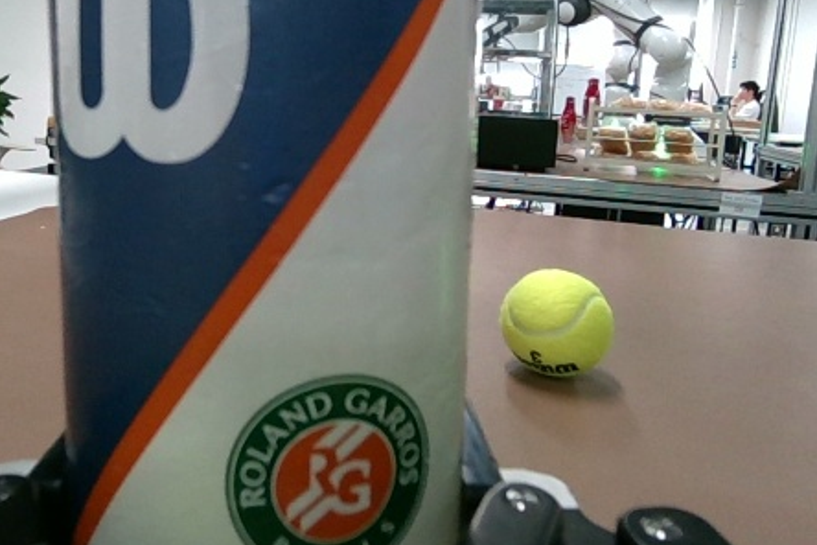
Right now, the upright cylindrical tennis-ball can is 9.6 centimeters from the gripper tips.
